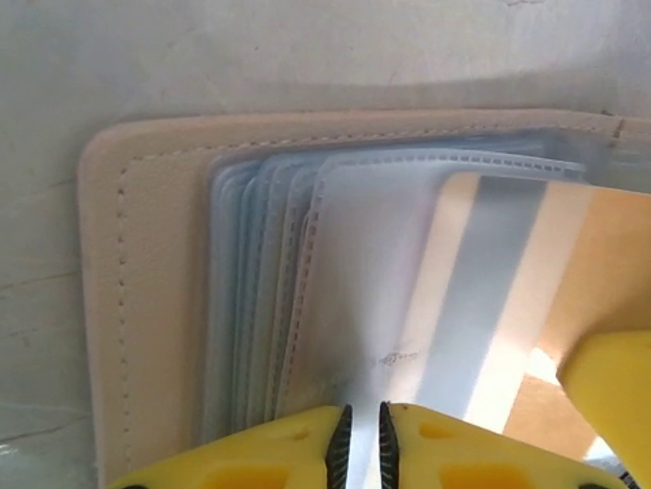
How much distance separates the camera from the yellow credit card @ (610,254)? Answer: 9.7 centimeters.
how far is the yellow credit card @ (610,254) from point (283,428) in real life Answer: 6.7 centimeters.
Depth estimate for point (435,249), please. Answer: 8.6 centimeters.
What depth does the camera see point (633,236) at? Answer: 9.4 centimeters.
